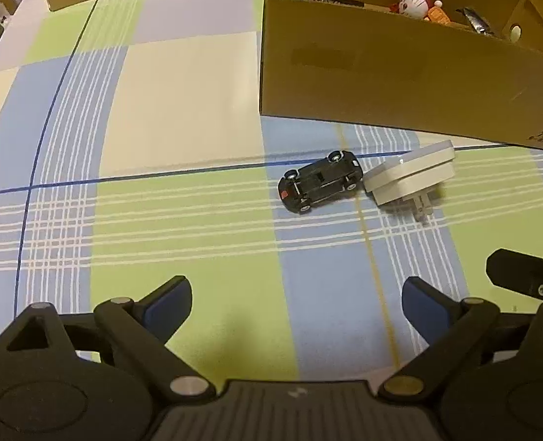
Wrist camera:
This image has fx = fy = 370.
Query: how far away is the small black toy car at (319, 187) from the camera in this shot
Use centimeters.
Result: 27.9 centimeters
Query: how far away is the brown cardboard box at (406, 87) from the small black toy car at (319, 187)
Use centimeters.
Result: 11.1 centimeters
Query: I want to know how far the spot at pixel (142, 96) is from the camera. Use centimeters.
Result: 32.6 centimeters
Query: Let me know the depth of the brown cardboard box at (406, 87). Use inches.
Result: 10.6 inches
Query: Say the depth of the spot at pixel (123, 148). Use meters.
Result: 0.303 meters
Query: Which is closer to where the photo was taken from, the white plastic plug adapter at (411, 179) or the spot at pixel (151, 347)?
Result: The spot at pixel (151, 347)
